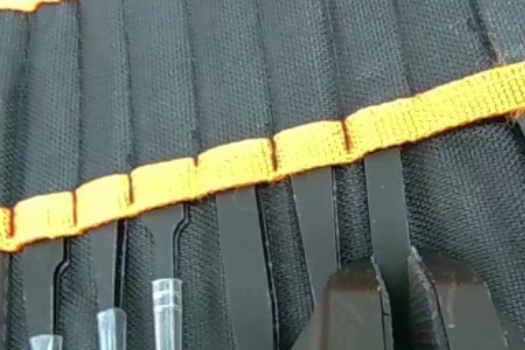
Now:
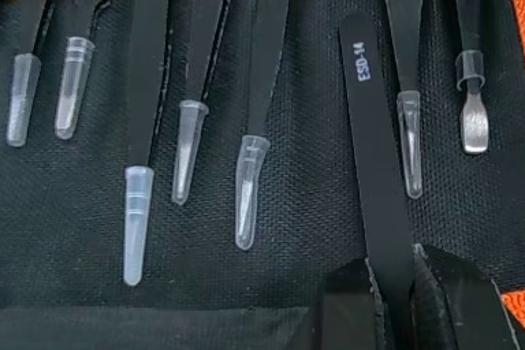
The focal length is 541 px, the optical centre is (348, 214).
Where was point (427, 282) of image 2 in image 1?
on the gripper
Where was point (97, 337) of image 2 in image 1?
out of view
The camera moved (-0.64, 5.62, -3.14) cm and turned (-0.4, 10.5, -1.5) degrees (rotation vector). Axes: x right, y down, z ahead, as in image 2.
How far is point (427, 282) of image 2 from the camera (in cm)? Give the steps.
Same point in image 1: it moves with the camera, so can't triangulate
Estimated depth ≈ 8.2 cm
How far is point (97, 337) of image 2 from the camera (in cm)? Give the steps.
Same point in image 1: out of view, so can't triangulate
Estimated depth ≈ 10.9 cm
